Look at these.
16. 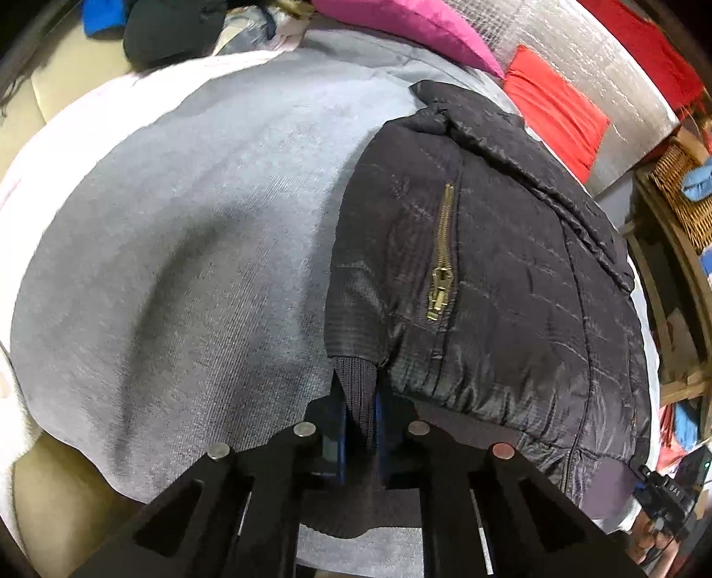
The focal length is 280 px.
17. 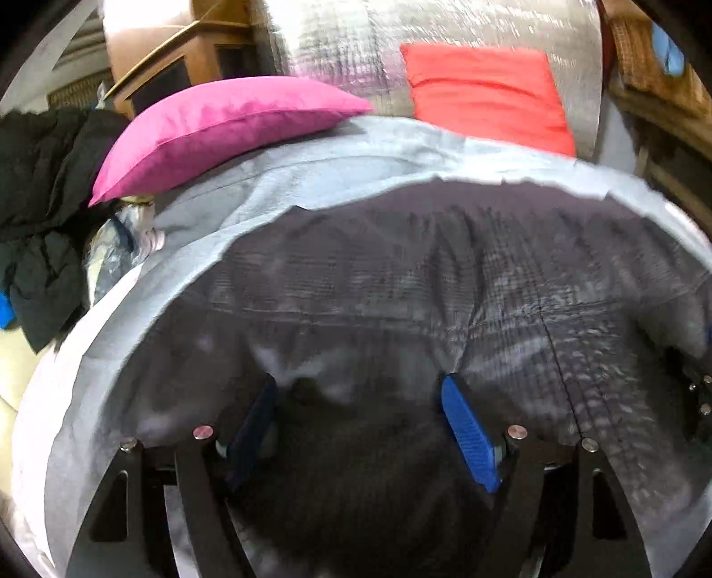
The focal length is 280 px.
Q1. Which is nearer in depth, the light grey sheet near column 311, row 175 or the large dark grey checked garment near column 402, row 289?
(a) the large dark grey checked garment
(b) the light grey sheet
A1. a

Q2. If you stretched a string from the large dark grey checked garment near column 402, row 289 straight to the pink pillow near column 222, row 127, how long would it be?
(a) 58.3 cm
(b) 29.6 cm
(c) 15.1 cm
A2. b

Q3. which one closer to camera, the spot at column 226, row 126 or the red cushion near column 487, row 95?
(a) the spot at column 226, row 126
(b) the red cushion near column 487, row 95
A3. a

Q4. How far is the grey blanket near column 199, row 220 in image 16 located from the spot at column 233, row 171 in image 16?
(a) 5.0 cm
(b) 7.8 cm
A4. a

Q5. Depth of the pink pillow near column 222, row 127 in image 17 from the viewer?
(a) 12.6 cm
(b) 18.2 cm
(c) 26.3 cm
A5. c

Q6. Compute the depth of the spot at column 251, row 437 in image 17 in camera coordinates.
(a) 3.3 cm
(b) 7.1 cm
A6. b

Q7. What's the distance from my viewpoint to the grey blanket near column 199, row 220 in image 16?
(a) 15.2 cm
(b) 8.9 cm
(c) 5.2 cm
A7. a

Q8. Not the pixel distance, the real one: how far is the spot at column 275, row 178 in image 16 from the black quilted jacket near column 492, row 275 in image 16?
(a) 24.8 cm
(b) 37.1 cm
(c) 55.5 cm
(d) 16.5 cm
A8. d

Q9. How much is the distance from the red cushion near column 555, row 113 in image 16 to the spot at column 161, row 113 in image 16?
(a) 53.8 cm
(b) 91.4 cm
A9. b

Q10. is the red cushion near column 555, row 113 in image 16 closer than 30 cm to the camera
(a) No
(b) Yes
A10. a

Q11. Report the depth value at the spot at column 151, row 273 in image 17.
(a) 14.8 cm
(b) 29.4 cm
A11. b

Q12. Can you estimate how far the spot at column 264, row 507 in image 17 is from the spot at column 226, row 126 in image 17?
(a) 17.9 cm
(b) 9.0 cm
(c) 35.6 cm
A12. c

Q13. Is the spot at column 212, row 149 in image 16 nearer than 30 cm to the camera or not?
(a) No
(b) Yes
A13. b

